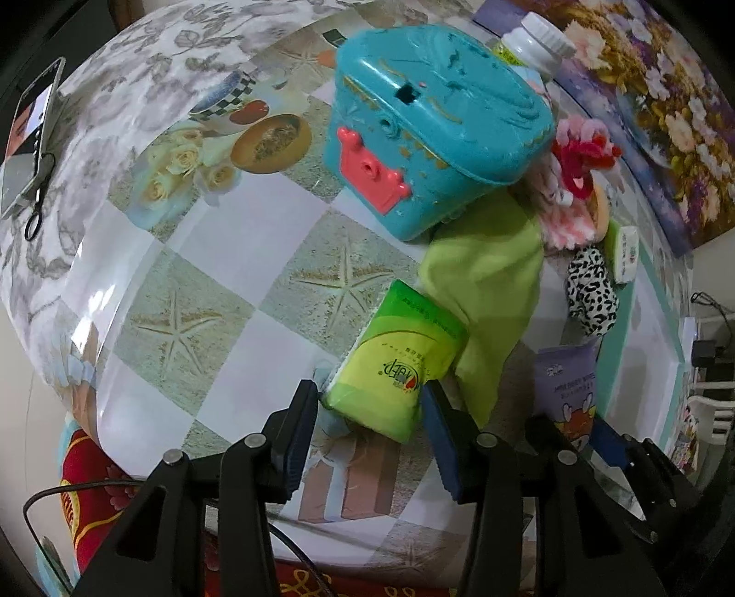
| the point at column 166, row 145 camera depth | 115 mm |
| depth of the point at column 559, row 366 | 132 mm |
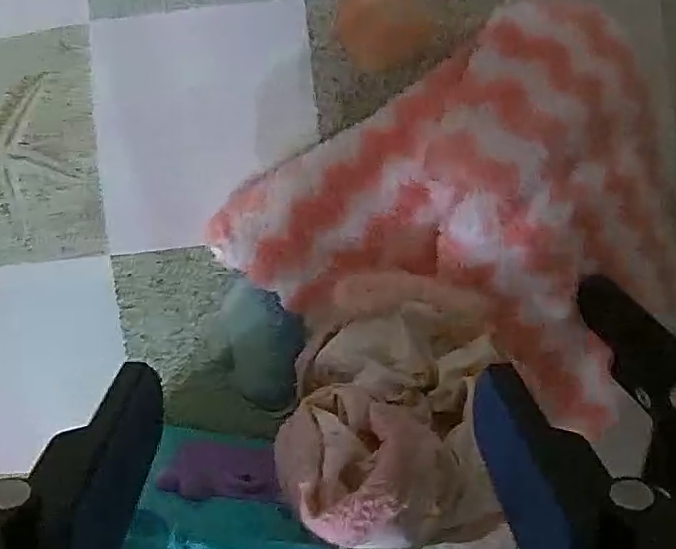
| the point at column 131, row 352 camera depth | 172 mm |
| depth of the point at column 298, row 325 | 177 mm |
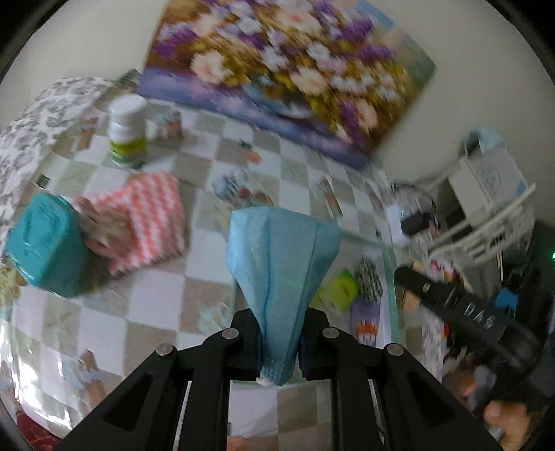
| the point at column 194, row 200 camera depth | 288 mm |
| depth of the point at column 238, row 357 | 66 mm |
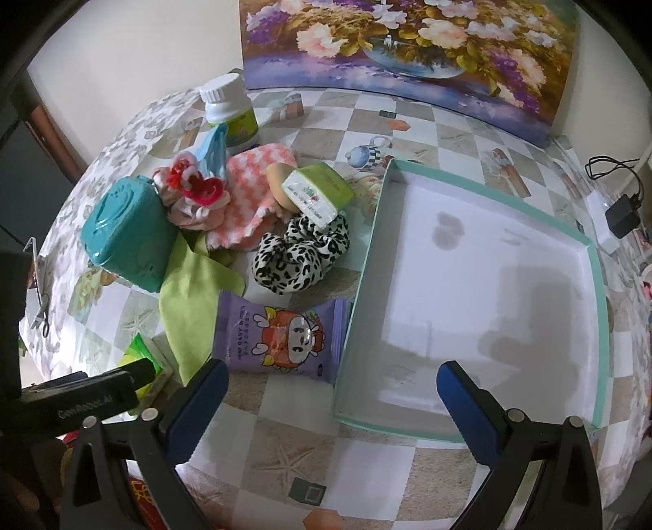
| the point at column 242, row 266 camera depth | 218 mm |
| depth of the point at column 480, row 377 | 171 mm |
